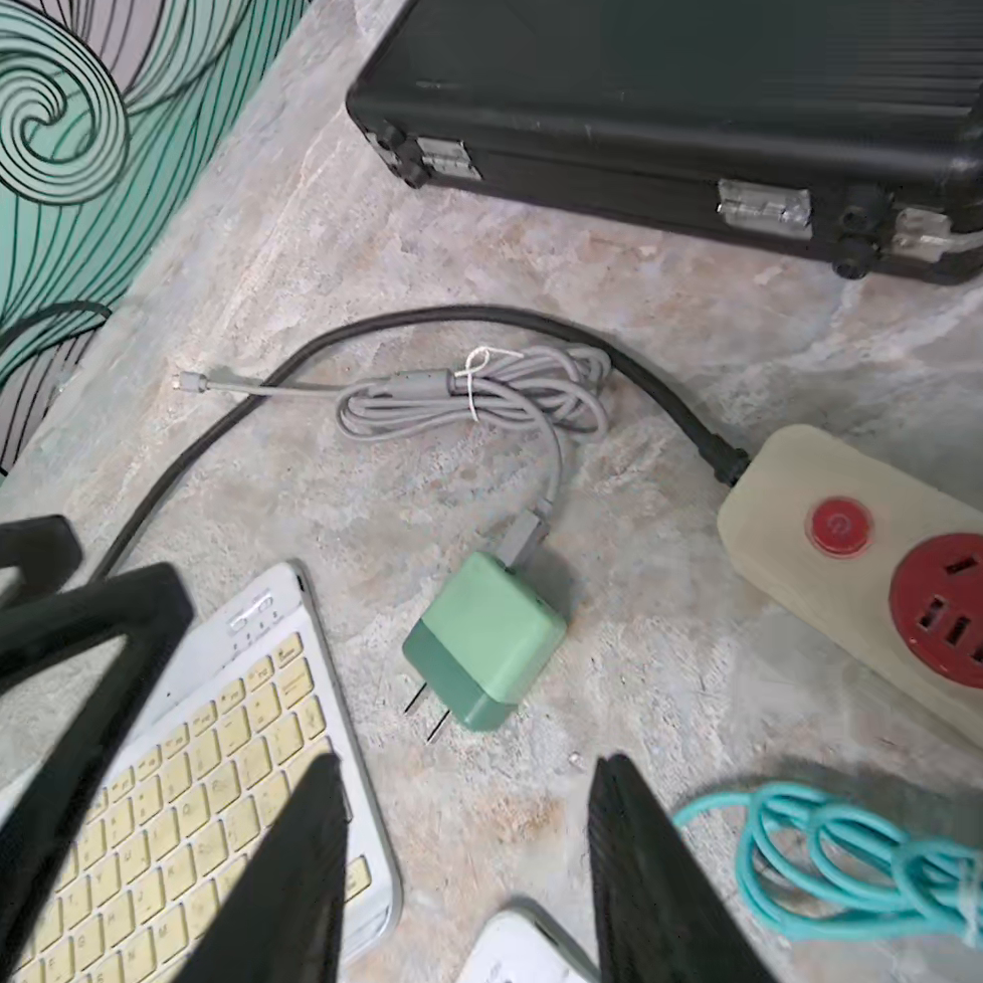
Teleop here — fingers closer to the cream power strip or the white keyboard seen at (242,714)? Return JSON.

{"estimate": "cream power strip"}

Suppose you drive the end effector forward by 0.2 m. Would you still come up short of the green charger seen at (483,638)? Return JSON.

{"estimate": false}

